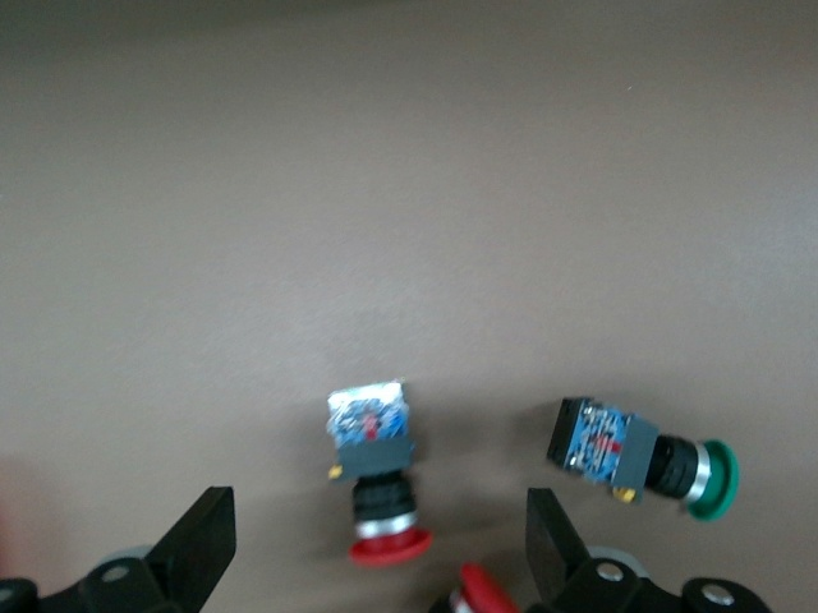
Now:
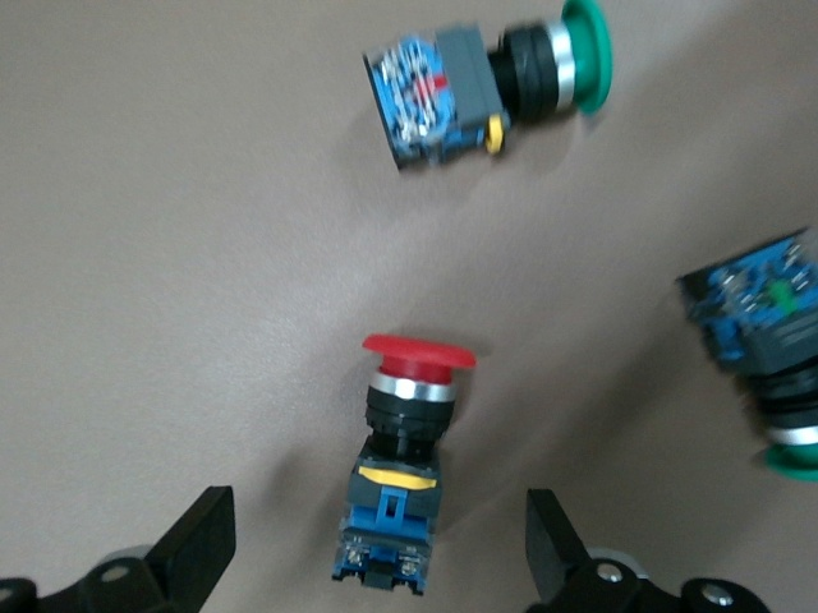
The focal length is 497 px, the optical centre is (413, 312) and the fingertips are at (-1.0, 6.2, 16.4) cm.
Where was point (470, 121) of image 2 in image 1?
[618, 483]
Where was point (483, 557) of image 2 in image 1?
out of view
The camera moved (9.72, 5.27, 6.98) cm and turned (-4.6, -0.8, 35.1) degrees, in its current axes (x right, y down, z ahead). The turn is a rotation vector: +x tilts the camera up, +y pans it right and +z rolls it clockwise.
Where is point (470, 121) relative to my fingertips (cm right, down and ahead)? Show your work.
Same point in image 1: (618, 483)
Lens distortion: small
Without the rotation = (618, 483) rotated by (4.6, 0.8, -35.1) degrees = (672, 294)
Disparity in x = 672 - 470 = 202 px
Pixels from centre = 672 - 413 = 259 px
Depth = (focal length * move right - pixels from centre * move ahead) / disparity = (497 * 9.72 - 259 * 6.98) / 202 = (4830.84 - 1807.82) / 202 = 3023.02 / 202 = 15.0 cm
Right of the camera = (x - centre x) * depth / focal length = (470 - 413) * 15.0 / 497 = 1.7 cm
Down from the camera = (y - centre y) * depth / focal length = (121 - 312) * 15.0 / 497 = -5.8 cm
Offset = (right, down, depth) - fingertips = (1.7, -5.8, 15.0) - (-1.0, 6.2, 16.4) = (2.7, -12.0, -1.4) cm
Is that point where the fingertips would close? no
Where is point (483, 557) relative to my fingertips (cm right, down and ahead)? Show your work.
Same point in image 1: out of view, so can't triangulate
Depth by eye: about 18.0 cm
Right of the camera = (x - centre x) * depth / focal length = (483 - 413) * 18.0 / 497 = 2.5 cm
Down from the camera = (y - centre y) * depth / focal length = (557 - 312) * 18.0 / 497 = 8.9 cm
Offset = (right, down, depth) - fingertips = (2.5, 8.9, 18.0) - (-1.0, 6.2, 16.4) = (3.5, 2.7, 1.6) cm
Is that point where the fingertips would close? no
